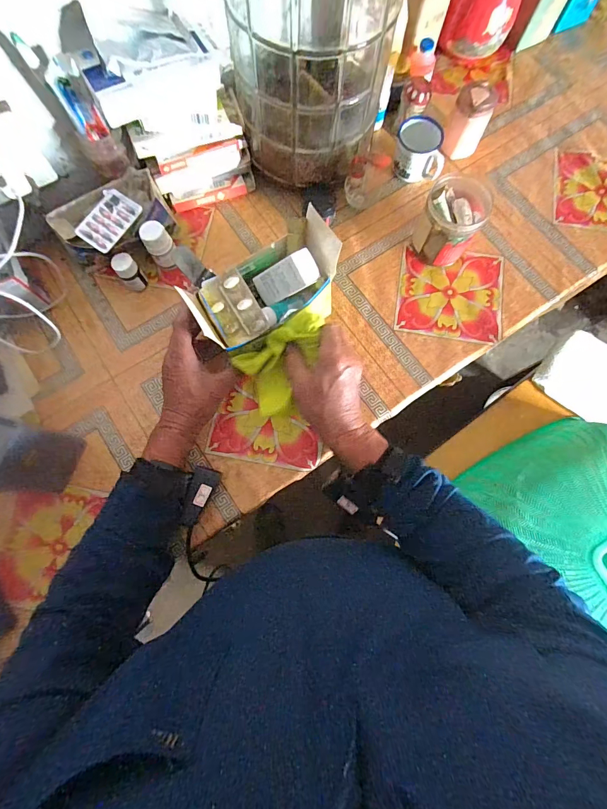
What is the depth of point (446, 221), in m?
0.482
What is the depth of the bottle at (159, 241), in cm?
52.3
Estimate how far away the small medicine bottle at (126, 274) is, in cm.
52.4
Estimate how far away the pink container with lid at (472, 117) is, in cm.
56.6
